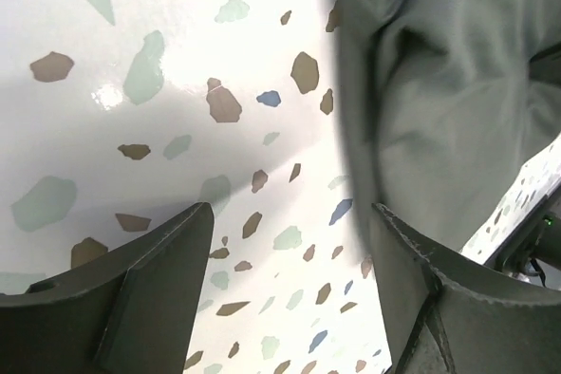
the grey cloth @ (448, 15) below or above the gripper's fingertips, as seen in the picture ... Above.
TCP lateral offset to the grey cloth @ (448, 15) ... Right 7.5 cm.
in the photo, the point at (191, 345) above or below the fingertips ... Below.
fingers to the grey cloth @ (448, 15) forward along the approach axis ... 8.4 cm.
